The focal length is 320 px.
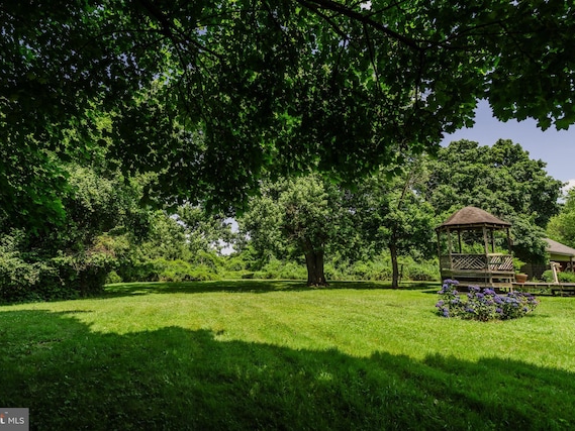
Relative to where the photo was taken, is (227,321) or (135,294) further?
(135,294)

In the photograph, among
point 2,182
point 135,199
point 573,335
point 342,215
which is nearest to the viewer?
point 2,182

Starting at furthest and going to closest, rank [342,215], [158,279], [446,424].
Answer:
[158,279] > [342,215] > [446,424]

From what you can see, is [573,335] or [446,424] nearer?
[446,424]

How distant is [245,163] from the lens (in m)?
5.71

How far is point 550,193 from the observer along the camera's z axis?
1595 inches

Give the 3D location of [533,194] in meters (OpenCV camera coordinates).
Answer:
(30.41, -2.63, 40.21)

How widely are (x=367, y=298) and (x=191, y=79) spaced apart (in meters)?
15.5

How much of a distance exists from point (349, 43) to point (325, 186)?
66.4 ft

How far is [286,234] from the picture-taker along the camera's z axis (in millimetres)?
24784

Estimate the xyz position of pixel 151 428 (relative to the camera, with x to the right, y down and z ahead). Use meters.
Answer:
(-1.66, 2.59, 3.85)

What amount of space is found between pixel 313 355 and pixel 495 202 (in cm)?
3154

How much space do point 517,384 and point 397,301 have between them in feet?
38.6

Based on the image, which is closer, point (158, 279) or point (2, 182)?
point (2, 182)

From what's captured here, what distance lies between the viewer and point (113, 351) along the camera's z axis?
269 inches

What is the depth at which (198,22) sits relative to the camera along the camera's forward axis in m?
4.78

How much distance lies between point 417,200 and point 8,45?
26292 mm

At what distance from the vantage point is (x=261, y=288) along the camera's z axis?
25.5 m

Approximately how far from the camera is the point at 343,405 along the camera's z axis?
14.6ft

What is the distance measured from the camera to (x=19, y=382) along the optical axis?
5083 millimetres

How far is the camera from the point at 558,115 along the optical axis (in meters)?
3.59

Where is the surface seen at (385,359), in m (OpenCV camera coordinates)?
(1.92, 2.84, 6.32)

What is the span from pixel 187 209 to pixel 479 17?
3721 cm
